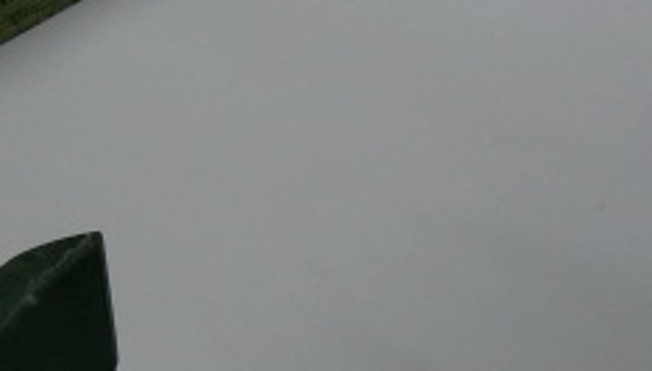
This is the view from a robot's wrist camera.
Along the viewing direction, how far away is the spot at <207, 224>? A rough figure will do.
28 cm
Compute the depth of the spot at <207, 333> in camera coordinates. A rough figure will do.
23 cm
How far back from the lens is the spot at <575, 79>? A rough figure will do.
32 cm
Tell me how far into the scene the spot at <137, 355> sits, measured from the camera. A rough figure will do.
23 cm
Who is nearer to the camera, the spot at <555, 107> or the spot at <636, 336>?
the spot at <636, 336>
